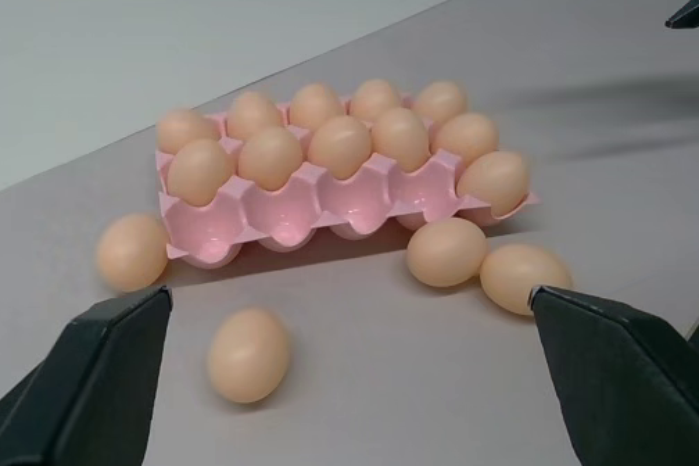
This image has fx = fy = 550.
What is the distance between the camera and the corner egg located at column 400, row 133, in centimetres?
approx. 34.6 cm
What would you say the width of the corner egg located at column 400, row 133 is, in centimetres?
approx. 4.1 cm
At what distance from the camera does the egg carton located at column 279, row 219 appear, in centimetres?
approx. 33.0 cm
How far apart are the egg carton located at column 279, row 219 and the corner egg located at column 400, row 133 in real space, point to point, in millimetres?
approx. 96 mm
